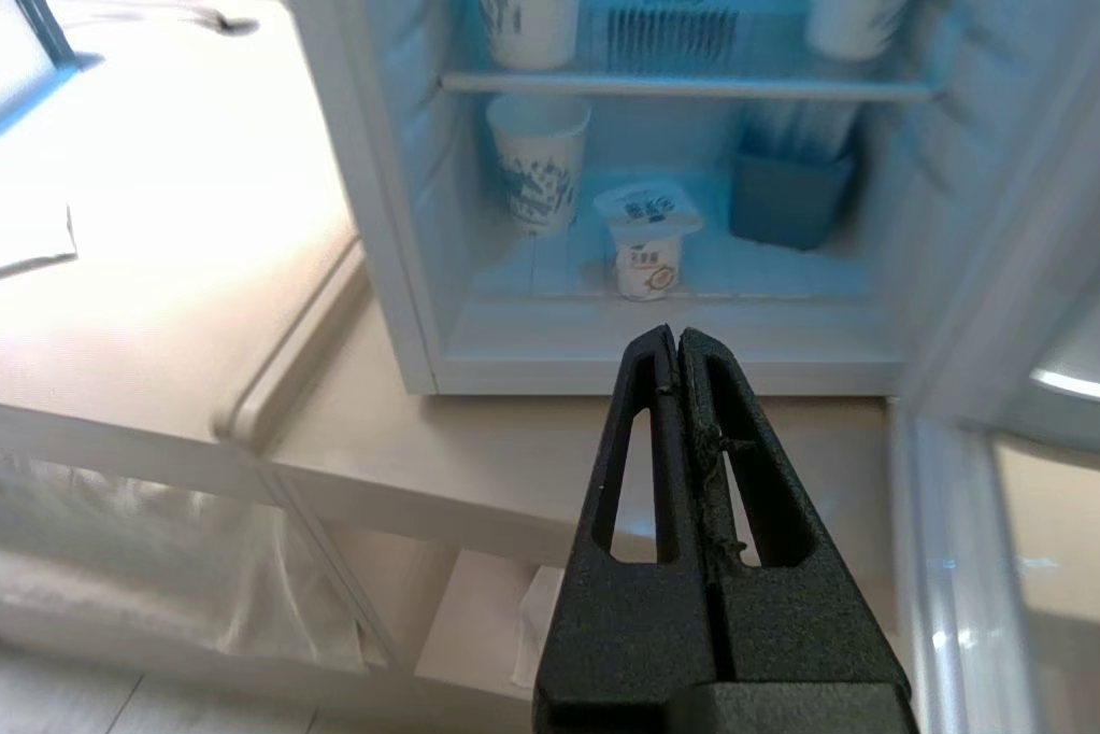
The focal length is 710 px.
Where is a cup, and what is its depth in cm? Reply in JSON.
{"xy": [542, 41], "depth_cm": 40.9}
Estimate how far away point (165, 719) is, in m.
1.190
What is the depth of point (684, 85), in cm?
41.0
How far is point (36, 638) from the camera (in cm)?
111.6
